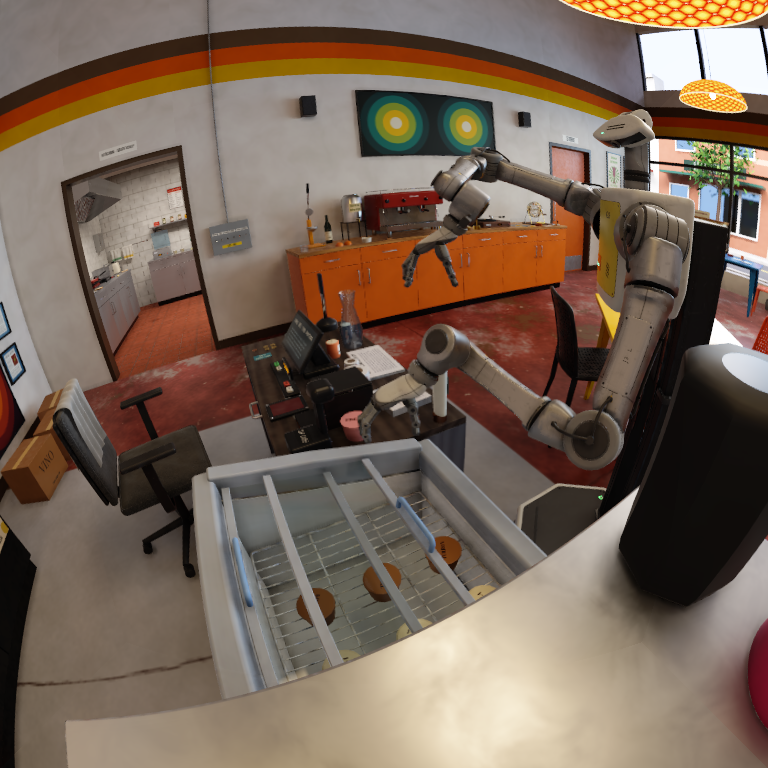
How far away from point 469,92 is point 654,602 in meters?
5.269

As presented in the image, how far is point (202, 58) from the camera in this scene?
97.33 inches

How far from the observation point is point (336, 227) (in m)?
3.875

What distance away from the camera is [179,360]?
3.720 m

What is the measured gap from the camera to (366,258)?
3552mm

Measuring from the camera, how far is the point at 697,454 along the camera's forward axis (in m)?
0.172

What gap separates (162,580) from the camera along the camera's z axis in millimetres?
1390

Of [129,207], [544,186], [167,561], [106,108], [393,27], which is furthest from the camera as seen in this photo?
[129,207]

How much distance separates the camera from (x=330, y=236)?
12.174ft

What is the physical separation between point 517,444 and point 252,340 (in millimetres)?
3015

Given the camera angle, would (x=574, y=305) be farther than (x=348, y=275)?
Yes

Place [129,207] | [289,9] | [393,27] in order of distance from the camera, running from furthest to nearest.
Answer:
[129,207] > [393,27] > [289,9]

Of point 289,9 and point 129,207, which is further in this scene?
point 129,207

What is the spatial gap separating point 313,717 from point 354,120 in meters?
4.450

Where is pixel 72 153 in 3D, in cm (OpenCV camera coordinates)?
(-299.1, -221.4, 231.7)

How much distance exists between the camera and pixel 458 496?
887 millimetres

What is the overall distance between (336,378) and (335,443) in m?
0.215

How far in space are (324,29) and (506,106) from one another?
2.579 metres

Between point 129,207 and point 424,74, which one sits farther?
point 129,207

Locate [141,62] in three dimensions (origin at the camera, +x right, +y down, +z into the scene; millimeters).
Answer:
(-2344, -3108, 2213)

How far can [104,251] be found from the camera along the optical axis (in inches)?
227.48

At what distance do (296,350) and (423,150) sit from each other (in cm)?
363.9

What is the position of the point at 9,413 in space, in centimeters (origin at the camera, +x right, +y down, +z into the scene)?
(-325.3, 25.6, 217.4)
